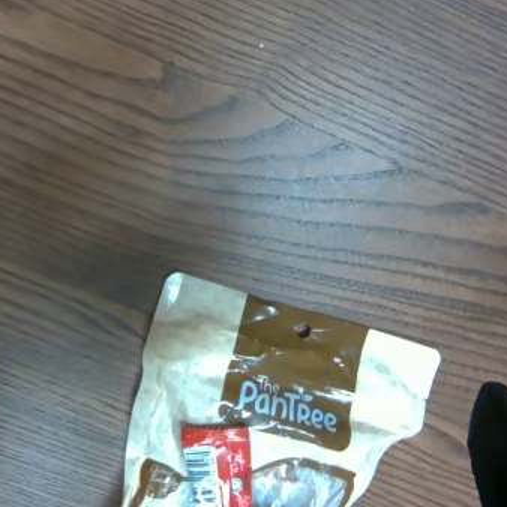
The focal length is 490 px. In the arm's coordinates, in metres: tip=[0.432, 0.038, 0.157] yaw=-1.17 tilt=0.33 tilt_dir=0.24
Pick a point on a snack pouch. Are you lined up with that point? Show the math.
Snack pouch: at (282, 393)
Going straight down, the gripper lands at: (186, 263)
Gap right in the picture ≈ 0.049 m
Gap up in the picture ≈ -0.064 m
Picture right, in the arm's axes = (cos(yaw), sin(yaw)) = (cos(-1.17), sin(-1.17)) = (0.390, -0.921)
Picture up, in the arm's axes = (-sin(yaw), cos(yaw)) = (0.921, 0.390)
Move = gap right × picture right + gap up × picture up = 0.049 × (0.390, -0.921) + (-0.064) × (0.921, 0.390) = (-0.040, -0.070) m
New position = tip + move = (0.432, 0.038) + (-0.040, -0.070) = (0.392, -0.032) m
Distance to move = √((-0.040)² + (-0.070)²) = 0.081 m
Lined up (within 0.02 m)? 0.081 ≥ 0.02, so no
